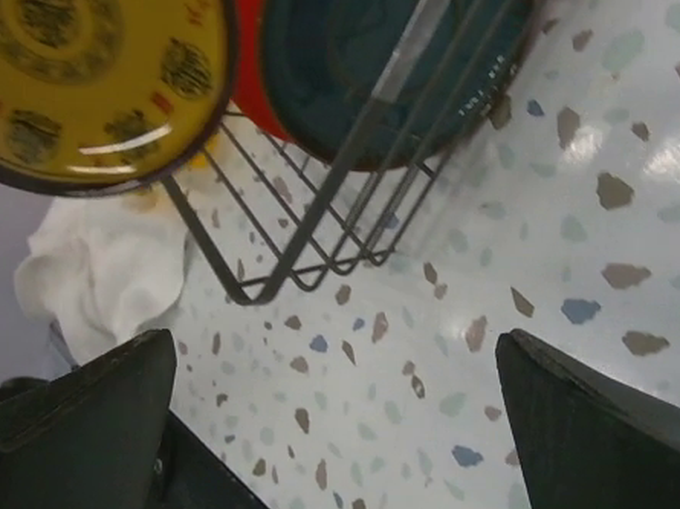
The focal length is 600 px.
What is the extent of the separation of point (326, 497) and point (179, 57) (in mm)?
300

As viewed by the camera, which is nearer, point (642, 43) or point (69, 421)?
point (69, 421)

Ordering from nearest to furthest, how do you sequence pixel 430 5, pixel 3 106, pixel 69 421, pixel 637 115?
1. pixel 69 421
2. pixel 430 5
3. pixel 3 106
4. pixel 637 115

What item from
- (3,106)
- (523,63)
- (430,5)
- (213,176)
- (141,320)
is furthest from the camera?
(141,320)

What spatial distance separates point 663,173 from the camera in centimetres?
25.8

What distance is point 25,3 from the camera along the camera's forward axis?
0.224m

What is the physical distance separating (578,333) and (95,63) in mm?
242

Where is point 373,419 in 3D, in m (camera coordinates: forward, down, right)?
(0.376, 0.104, 0.021)

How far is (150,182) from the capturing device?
10.22 inches

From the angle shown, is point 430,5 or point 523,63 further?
point 523,63

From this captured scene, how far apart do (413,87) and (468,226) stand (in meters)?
0.083

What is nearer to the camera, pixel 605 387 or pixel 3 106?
pixel 605 387

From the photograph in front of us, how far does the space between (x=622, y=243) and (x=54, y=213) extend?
0.647m

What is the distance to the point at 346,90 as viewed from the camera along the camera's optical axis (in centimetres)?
29.1

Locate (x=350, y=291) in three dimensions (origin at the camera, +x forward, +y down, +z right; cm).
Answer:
(39.9, 2.4, 0.7)

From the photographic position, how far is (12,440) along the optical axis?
0.078 meters

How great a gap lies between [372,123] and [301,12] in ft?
0.213

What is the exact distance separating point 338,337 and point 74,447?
315mm

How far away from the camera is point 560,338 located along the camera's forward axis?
288 mm

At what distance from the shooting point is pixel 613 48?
27.8 centimetres

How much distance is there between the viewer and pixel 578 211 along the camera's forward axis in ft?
0.938

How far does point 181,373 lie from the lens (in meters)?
0.563

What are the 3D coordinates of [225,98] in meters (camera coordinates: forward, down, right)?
(0.236, -0.061, -0.045)
